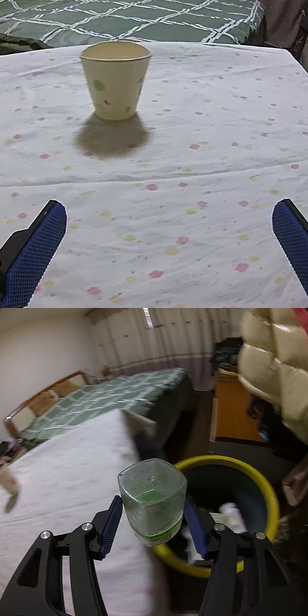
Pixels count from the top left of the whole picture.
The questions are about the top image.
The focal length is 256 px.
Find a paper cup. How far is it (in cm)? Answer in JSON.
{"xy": [116, 83], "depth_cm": 28.1}
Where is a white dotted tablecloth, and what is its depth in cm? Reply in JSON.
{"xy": [169, 193], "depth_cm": 24.3}
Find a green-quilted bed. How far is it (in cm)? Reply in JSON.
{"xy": [119, 14], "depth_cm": 132.0}
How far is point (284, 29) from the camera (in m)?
2.631
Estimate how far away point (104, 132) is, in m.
0.300
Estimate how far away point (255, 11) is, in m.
1.705
